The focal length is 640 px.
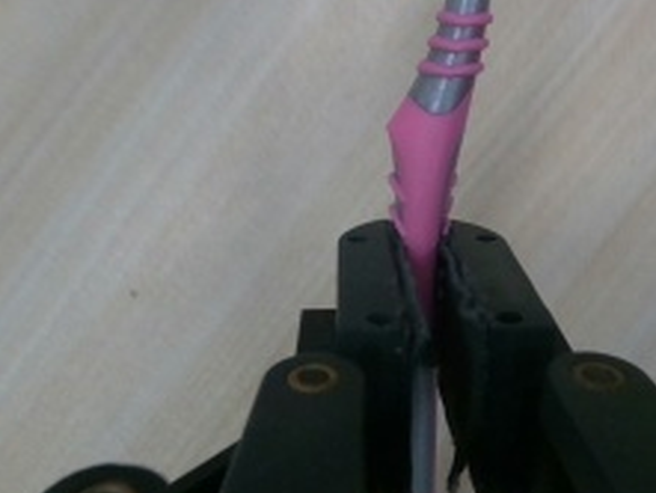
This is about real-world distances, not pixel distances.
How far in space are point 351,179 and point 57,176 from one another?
0.069m

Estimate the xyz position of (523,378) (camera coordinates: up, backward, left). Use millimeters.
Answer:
(-15, -74, -23)

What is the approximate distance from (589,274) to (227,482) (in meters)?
0.107

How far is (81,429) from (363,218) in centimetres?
8.2

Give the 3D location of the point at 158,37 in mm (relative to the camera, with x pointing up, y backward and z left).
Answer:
(49, -150, 39)

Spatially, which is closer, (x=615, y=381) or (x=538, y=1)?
(x=615, y=381)

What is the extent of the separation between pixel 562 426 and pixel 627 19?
108mm

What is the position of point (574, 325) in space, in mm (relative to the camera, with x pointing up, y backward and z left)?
(-18, -141, -55)

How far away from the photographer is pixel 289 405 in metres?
0.067

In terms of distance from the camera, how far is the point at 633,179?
13.8cm

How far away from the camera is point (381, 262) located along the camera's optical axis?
8.8 cm

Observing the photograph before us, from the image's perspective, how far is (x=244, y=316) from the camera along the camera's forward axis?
0.490 feet

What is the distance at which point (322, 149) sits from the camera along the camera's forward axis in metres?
0.147

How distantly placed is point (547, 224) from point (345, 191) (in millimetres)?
46

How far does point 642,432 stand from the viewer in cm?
6.1

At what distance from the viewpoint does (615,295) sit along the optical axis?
13.9cm

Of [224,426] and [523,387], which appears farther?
[224,426]

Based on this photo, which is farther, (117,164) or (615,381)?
(117,164)

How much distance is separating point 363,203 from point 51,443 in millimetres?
92

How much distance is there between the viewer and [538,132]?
141 mm

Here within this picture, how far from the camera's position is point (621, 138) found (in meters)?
0.138
